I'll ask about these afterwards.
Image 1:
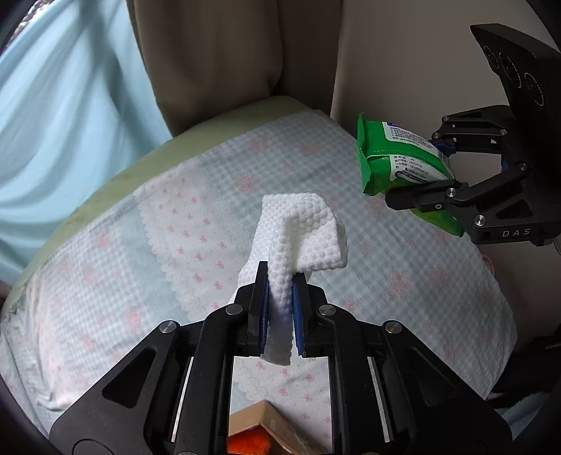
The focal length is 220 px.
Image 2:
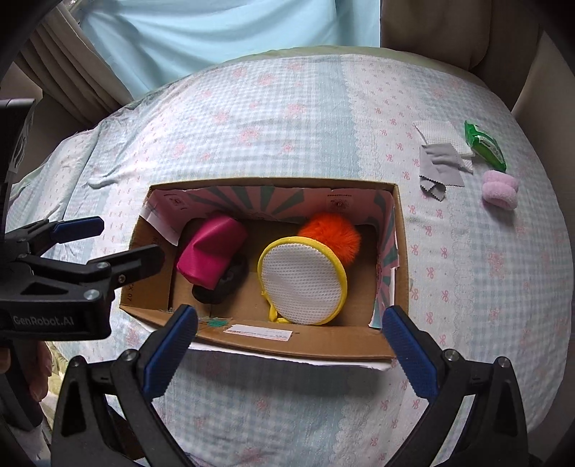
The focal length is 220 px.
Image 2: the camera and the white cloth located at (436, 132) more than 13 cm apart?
Yes.
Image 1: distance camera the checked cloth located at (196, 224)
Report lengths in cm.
39.6 cm.
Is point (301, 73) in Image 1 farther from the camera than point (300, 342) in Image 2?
Yes.
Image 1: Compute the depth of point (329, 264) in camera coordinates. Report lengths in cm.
11.1 cm.
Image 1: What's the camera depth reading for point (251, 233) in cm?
38.9 cm.
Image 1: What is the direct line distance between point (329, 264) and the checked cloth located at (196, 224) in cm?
34.1 cm.
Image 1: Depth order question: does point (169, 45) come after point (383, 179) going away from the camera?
Yes.
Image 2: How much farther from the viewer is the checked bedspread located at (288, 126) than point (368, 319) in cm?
12.2 cm.
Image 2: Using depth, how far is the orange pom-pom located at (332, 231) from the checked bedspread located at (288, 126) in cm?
25.6 cm.
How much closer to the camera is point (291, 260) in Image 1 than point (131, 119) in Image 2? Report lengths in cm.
44.1 cm.
